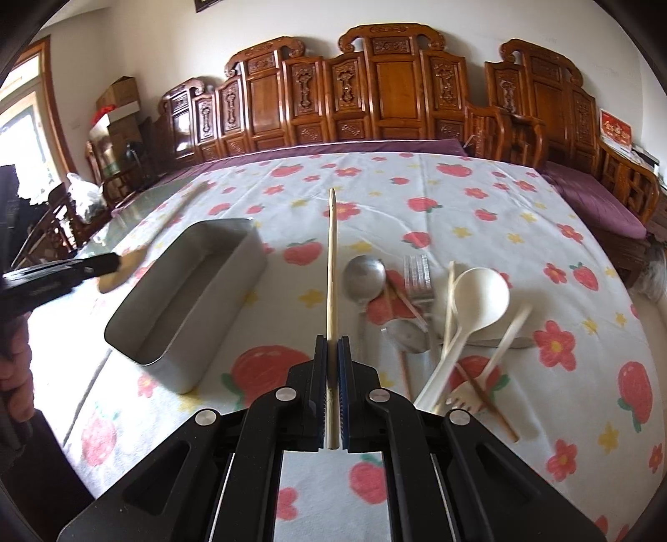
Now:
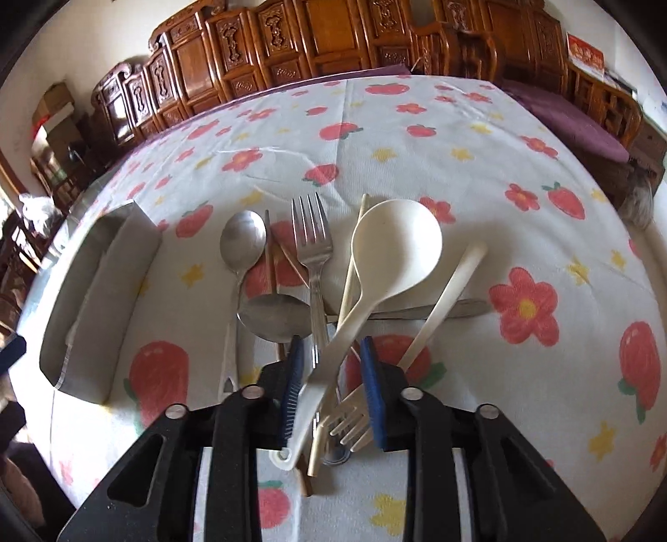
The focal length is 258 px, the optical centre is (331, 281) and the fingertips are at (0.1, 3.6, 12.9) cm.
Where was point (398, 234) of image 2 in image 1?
[481, 291]
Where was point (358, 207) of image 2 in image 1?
[449, 269]
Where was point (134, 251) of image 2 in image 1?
[249, 264]
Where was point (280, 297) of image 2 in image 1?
[410, 324]
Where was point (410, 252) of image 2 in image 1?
[489, 304]
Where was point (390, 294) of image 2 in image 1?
[475, 329]
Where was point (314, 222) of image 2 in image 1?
[424, 276]
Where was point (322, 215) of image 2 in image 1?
[428, 272]
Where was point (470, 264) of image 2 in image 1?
[522, 316]
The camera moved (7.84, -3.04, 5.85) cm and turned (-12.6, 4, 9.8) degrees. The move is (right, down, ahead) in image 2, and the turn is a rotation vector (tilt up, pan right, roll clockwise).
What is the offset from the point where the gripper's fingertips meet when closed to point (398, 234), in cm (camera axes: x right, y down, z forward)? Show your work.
In image 1: (481, 291)
Lens distortion: too large to triangulate
Depth ≈ 15.2 cm
Right of the camera ≈ 4.1 cm
Down from the camera ≈ -2.8 cm
Offset = (right, down, depth) − fingertips = (4.1, -2.8, 15.2) − (0.1, 3.6, 12.9) = (4.0, -6.4, 2.3) cm
Is that point where the fingertips would close? no
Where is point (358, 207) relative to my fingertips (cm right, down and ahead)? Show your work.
In image 1: (449, 269)
Lens distortion: too large to triangulate
Depth ≈ 19.7 cm
Right of the camera ≈ 2.1 cm
Down from the camera ≈ -5.9 cm
Offset = (right, down, depth) − fingertips = (2.1, -5.9, 19.7) − (0.1, 3.6, 12.9) = (2.0, -9.5, 6.8) cm
Is that point where the fingertips would close? no
